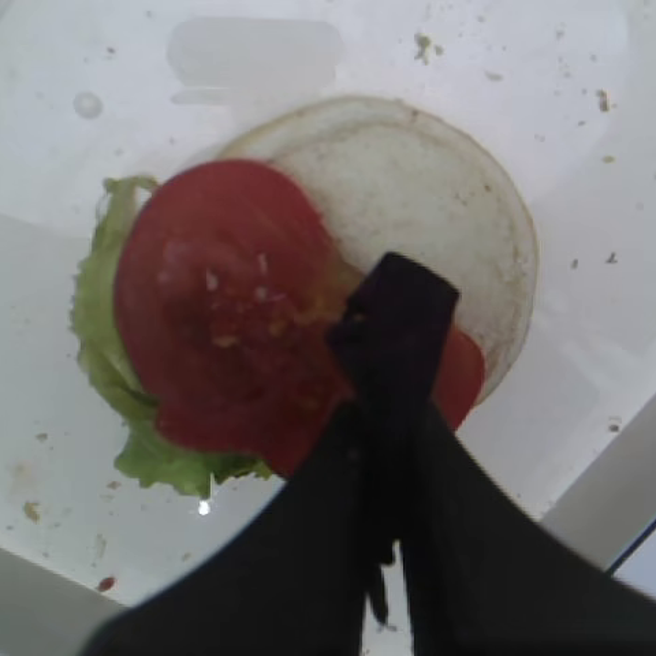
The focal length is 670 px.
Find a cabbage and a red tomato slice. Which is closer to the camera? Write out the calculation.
Cabbage: at (149, 458), depth ≈ 16.7 cm
Red tomato slice: at (234, 283), depth ≈ 14.3 cm
Compare the depths: 14.3 < 16.7
Closer: red tomato slice
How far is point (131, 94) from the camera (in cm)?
15.4
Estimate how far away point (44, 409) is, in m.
0.17
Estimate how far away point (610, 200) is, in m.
0.18
